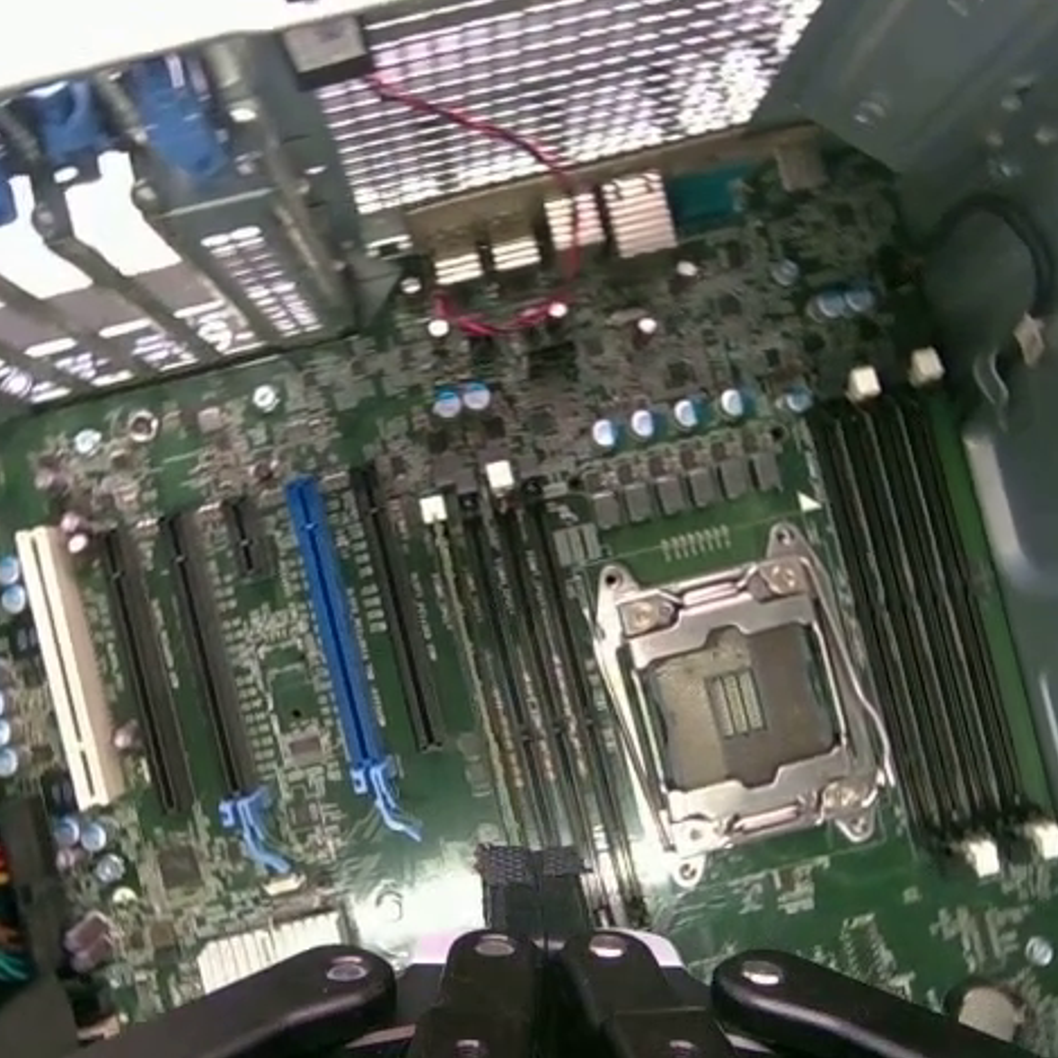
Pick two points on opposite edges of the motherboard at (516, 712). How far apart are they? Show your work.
True size ≈ 30.8 cm
Opposite edges: (56, 833), (996, 588)
Size in pixels = √((996 - 56)² + (833 - 588)²) = 971 px
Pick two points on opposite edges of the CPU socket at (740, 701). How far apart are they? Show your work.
True size ≈ 7.6 cm
Opposite edges: (627, 739), (852, 664)
Size in pixels = √((852 - 627)² + (739 - 664)²) = 237 px
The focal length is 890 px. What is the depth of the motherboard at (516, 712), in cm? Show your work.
Depth = focal length · true size / size in pixels = 890 · 30.8 / 971 = 28.2 cm
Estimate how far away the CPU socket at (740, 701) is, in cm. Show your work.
Depth = focal length · true size / size in pixels = 890 · 7.6 / 237 = 28.5 cm
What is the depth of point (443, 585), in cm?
28.4
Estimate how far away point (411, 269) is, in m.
0.282
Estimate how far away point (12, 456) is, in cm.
28.6
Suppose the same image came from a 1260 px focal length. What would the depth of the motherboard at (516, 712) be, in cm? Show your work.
Depth = focal length · true size / size in pixels = 1260 · 30.8 / 971 = 40.0 cm
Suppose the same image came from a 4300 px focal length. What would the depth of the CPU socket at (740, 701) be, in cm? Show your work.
Depth = focal length · true size / size in pixels = 4300 · 7.6 / 237 = 137.9 cm
